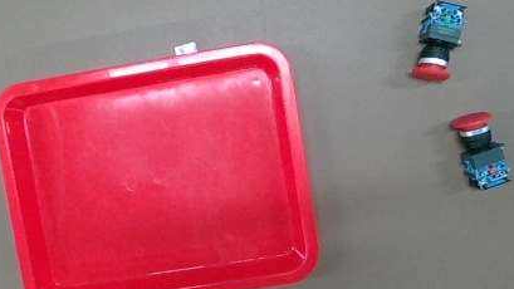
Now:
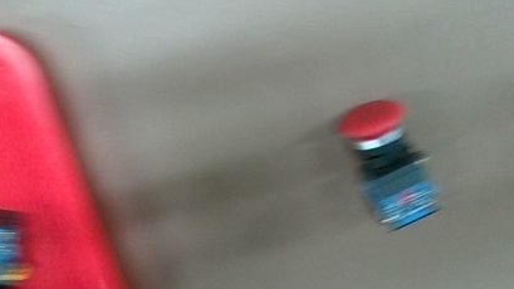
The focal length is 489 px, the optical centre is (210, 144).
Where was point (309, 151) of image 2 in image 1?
[431, 140]
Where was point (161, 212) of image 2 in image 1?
[338, 167]
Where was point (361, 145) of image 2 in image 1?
[465, 133]
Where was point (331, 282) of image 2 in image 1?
[438, 229]
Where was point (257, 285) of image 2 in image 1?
[390, 225]
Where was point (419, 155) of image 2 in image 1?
[500, 144]
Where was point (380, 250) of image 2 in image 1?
[471, 211]
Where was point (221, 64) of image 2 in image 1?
[385, 83]
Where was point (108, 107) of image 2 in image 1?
[317, 100]
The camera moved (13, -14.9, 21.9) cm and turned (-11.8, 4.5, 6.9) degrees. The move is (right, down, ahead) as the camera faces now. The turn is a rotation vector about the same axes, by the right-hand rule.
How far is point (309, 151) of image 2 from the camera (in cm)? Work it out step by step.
Same point in image 1: (431, 140)
Lens distortion: small
With the camera's turn undone = (431, 140) rotated by (11.8, -4.5, -6.9) degrees = (384, 15)
Shift in y = 15 - 151 = -136 px
Pixels from centre = 15 - 144 = -129 px
Depth = (focal length * move down - pixels from centre * move ahead) / shift = (489 * (-14.9) - (-129) * 21.9) / (-136) = (-7286.1 - (-2825.1)) / (-136) = -4461 / (-136) = 32.8 cm
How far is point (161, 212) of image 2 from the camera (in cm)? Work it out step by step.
Same point in image 1: (338, 167)
Lens distortion: small
With the camera's turn undone = (338, 167) rotated by (11.8, -4.5, -6.9) degrees = (295, 53)
Shift in y = 53 - 212 = -159 px
Pixels from centre = 53 - 144 = -91 px
Depth = (focal length * move down - pixels from centre * move ahead) / shift = (489 * (-14.9) - (-91) * 21.9) / (-159) = (-7286.1 - (-1992.9)) / (-159) = -5293.2 / (-159) = 33.3 cm
